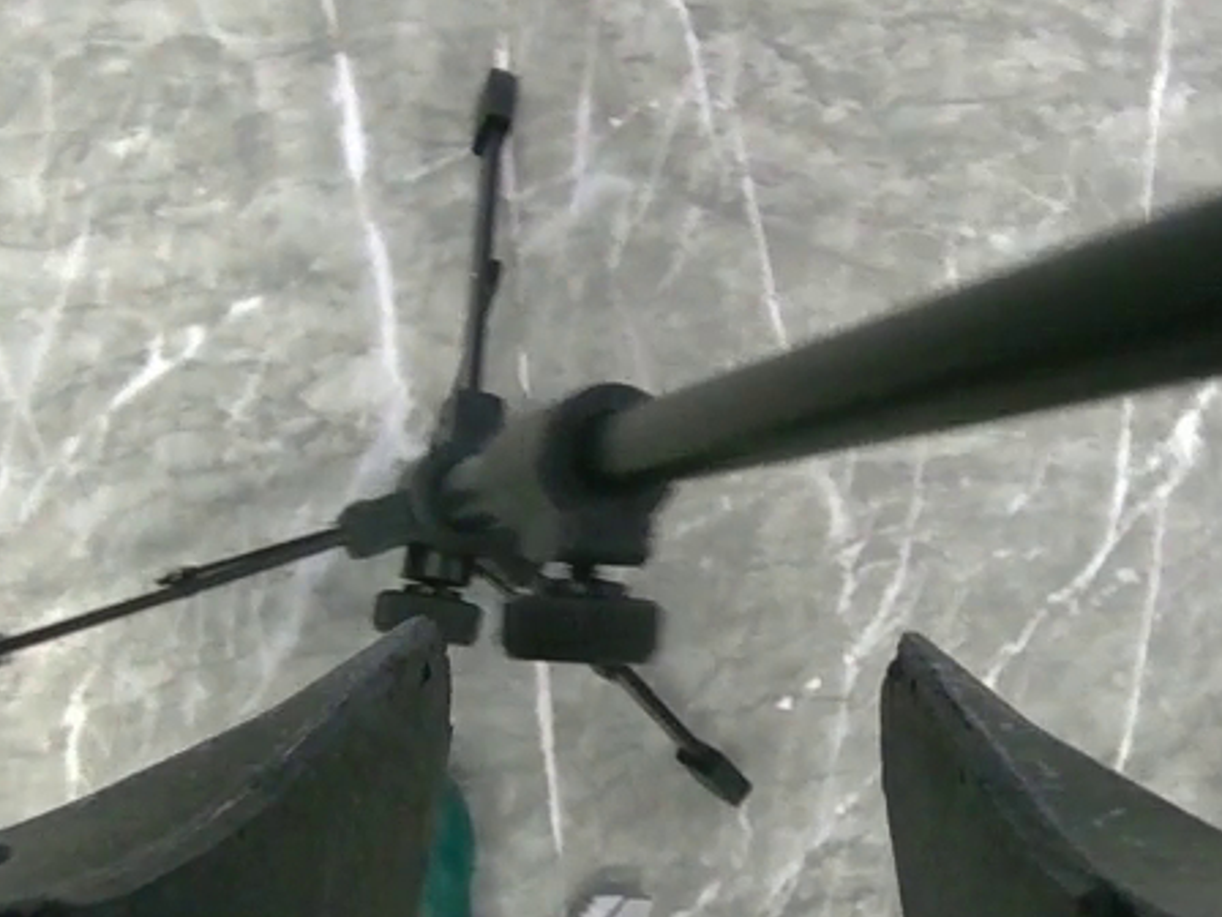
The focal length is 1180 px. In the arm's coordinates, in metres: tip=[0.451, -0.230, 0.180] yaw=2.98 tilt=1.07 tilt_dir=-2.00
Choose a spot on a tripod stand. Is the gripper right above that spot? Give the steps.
Tripod stand: pixel (571, 618)
Going straight down, the gripper lands at: (628, 642)
Gap right in the image ≈ -0.008 m
Gap up in the image ≈ 0.004 m
Image right, in the arm's axes = (cos(yaw), sin(yaw)) = (cos(2.98), sin(2.98)) = (-0.987, 0.161)
Image up, in the arm's axes = (-sin(yaw), cos(yaw)) = (-0.161, -0.987)
Move = gap right · image right + gap up · image up = -0.008 · (-0.987, 0.161) + 0.004 · (-0.161, -0.987) = (0.007, -0.005) m
Target = tip + move = (0.451, -0.230) + (0.007, -0.005) = (0.458, -0.235) m
Length of the move = √(0.007² + (-0.005)²) = 0.009 m
Lined up (within 0.02 m)? 0.009 < 0.02, so yes
